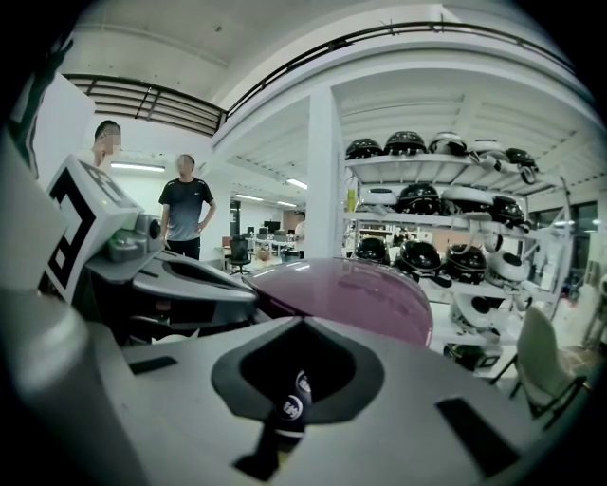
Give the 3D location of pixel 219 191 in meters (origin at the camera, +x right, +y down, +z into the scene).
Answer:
(-2.422, -1.525, 3.646)

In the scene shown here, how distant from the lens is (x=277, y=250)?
20.843ft

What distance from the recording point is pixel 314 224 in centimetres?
108.7

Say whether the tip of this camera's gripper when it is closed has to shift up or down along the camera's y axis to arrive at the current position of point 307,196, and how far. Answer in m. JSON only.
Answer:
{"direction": "up", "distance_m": 0.434}

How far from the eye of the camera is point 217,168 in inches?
116.15

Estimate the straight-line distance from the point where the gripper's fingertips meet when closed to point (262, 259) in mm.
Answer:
1958

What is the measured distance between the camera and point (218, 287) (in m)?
0.10

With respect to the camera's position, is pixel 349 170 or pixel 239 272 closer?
pixel 349 170

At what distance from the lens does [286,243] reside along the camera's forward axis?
525.8 centimetres

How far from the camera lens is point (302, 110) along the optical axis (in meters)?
1.24

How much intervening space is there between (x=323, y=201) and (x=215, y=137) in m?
2.70

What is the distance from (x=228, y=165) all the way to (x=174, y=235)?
2580 millimetres

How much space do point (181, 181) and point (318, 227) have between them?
1.50 m

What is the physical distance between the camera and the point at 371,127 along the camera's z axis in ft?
5.47

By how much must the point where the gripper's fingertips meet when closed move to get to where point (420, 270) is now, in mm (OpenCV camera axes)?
(802, 123, 704)

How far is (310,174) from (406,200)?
2.422ft

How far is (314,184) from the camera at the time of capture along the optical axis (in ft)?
3.47

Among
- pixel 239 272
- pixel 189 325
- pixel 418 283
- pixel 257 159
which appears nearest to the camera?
pixel 189 325

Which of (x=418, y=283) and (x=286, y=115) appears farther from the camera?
(x=286, y=115)

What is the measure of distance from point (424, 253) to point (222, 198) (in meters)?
4.58

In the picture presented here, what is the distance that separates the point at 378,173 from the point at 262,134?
1.66 m

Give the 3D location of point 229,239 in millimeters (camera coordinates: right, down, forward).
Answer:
(-2242, -137, 4019)

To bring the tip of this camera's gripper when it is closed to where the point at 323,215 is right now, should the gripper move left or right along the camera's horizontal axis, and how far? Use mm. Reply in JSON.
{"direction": "right", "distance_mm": 156}

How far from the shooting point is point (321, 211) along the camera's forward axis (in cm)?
105.0

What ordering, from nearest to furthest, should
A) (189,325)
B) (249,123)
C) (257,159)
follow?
1. (189,325)
2. (249,123)
3. (257,159)

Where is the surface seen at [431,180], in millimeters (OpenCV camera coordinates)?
(1221, -609, 1040)

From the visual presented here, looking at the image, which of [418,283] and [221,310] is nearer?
[221,310]
